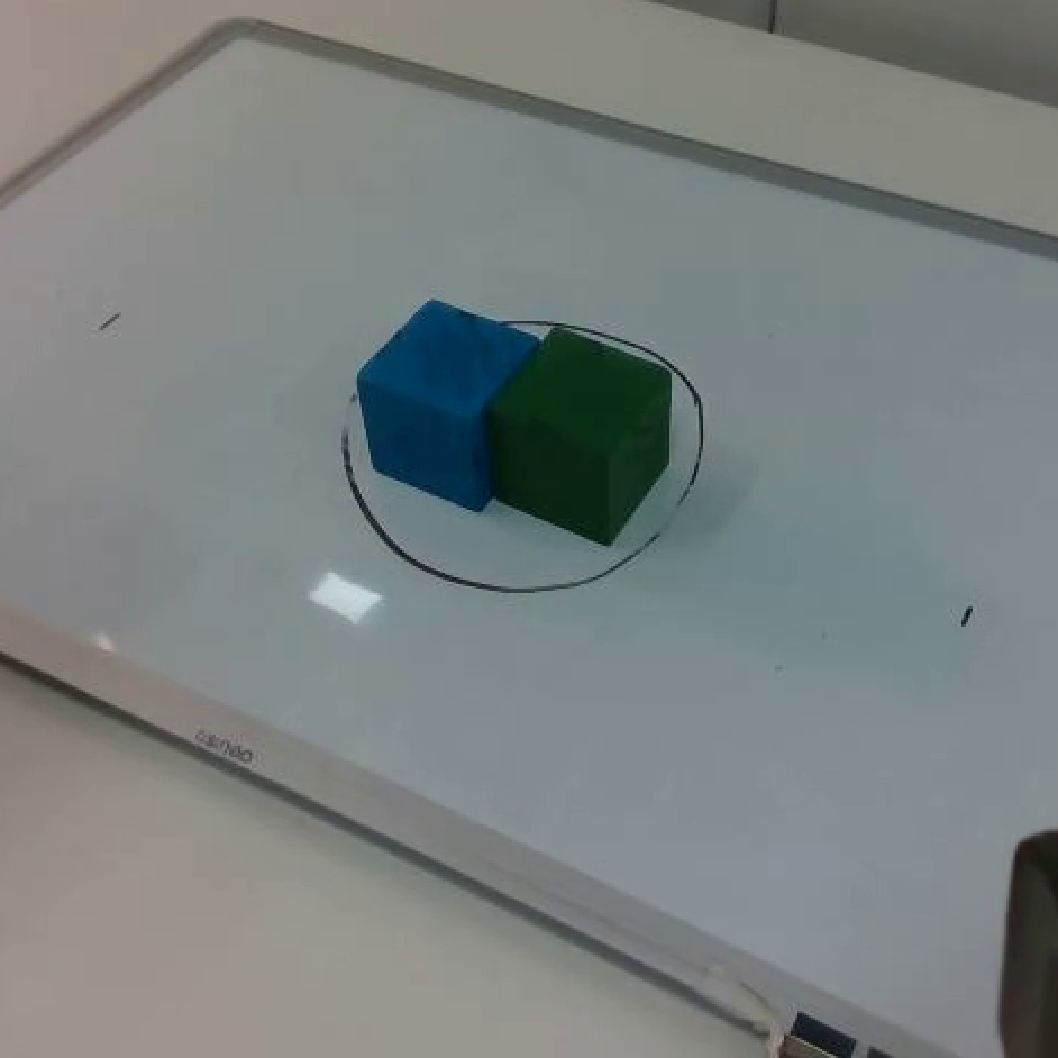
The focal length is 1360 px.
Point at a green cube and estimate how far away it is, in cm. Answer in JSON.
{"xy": [585, 441], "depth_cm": 46.8}
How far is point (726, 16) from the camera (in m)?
0.808
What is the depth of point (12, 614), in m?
0.489
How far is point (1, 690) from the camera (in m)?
0.470
